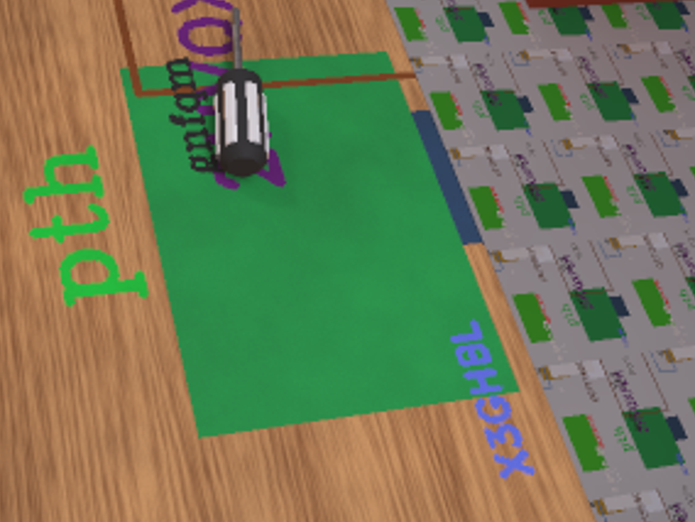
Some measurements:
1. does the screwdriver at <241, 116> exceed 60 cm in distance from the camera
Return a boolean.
false
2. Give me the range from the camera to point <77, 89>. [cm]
42.3 cm
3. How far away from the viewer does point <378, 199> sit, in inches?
16.7 in
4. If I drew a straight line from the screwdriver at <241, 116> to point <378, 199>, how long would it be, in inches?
2.3 in
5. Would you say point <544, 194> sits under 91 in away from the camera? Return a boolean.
true
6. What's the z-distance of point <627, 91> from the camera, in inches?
63.2 in
